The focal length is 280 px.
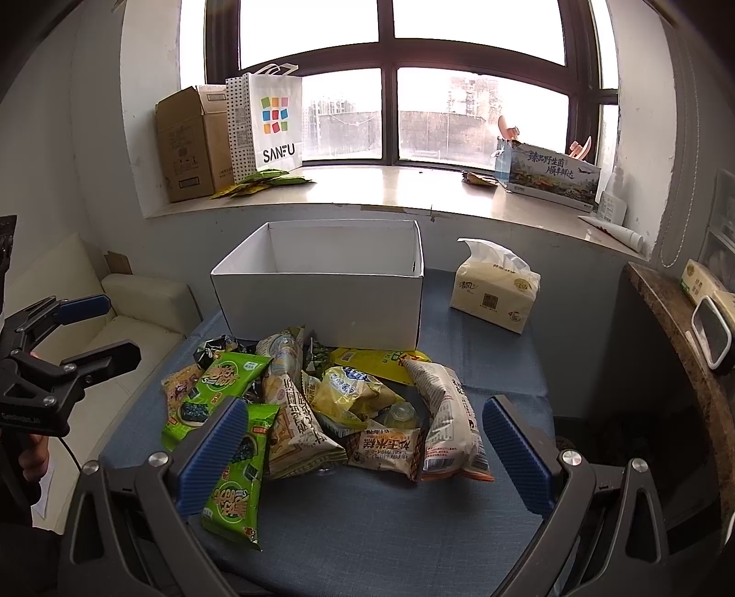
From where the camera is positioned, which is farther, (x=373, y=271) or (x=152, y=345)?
(x=152, y=345)

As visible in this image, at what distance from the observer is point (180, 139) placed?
2.087 ft

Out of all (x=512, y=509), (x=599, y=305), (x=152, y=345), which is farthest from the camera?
(x=152, y=345)

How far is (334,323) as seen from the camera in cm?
37.9

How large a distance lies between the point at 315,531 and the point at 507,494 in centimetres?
19.8

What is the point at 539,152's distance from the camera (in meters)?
0.573

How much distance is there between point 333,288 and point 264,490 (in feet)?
0.813

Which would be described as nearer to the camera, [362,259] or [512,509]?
[512,509]

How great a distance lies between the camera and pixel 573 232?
17.97 inches

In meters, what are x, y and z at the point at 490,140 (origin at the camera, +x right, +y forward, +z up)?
(0.471, 0.811, 0.650)

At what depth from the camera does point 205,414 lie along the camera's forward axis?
244 millimetres

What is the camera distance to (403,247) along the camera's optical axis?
0.504 metres

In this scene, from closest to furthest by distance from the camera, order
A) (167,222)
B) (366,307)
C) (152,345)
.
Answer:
(366,307) → (167,222) → (152,345)

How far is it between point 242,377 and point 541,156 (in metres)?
0.869

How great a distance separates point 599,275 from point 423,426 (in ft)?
1.745

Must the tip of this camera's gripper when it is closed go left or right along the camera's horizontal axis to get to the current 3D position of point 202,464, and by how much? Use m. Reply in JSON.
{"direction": "left", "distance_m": 0.051}

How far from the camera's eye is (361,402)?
28.1cm

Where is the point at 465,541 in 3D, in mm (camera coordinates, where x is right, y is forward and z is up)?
(98, 193, -213)

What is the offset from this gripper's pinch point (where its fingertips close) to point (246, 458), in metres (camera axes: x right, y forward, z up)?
(-0.107, 0.092, -0.093)

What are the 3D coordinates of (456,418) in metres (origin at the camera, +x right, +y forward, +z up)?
(0.087, 0.240, -0.093)

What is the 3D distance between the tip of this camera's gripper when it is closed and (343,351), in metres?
0.265

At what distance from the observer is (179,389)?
1.054 feet

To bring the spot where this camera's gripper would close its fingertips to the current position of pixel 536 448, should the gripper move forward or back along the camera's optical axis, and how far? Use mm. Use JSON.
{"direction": "back", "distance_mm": 60}

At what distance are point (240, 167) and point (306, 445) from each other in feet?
2.955

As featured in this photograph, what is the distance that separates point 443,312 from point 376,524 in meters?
0.343

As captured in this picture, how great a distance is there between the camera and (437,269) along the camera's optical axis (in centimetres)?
57.8

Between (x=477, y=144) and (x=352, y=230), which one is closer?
(x=352, y=230)
